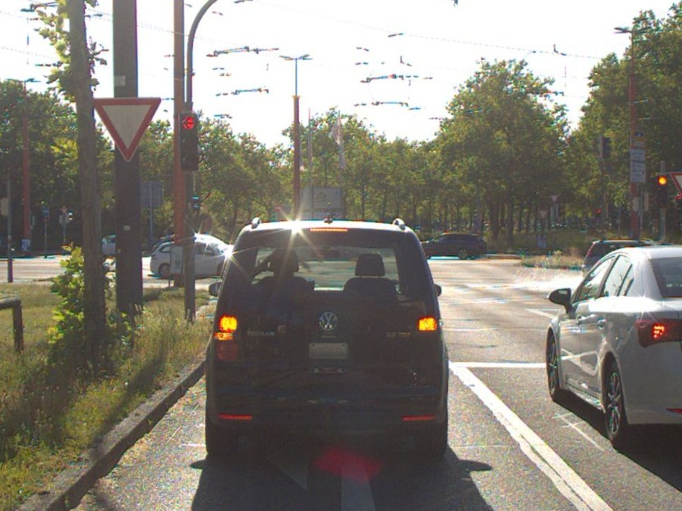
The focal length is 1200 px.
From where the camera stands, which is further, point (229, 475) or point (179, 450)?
point (179, 450)

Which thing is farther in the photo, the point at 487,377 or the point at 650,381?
the point at 487,377

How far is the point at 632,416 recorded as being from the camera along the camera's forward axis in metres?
8.73

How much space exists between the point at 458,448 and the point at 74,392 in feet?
11.6

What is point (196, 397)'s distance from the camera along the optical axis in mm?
11709

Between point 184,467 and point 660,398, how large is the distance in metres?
3.30

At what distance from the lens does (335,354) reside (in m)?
8.04

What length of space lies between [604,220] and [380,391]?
209 feet

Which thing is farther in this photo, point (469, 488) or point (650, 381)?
point (650, 381)

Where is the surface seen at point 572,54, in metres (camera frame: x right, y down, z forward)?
(6.64, -5.49, 34.47)

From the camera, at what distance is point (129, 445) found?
333 inches

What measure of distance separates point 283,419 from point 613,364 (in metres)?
2.92

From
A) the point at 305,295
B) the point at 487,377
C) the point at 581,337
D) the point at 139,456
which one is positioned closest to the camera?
the point at 139,456

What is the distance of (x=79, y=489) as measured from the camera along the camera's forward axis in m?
6.88

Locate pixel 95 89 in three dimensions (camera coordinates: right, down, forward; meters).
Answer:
(-2.56, -1.65, 12.49)

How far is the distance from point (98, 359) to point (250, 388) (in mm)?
4335

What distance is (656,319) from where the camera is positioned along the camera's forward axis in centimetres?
814

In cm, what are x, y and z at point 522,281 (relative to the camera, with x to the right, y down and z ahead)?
(626, 84, 4156)

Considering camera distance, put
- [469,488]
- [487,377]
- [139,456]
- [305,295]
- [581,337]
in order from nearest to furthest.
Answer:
[469,488] < [139,456] < [305,295] < [581,337] < [487,377]

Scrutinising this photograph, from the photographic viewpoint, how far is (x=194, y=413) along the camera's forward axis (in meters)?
10.6

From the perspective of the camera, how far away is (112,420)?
30.1 feet

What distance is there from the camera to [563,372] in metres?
11.3

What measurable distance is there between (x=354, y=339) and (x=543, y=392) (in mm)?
4560
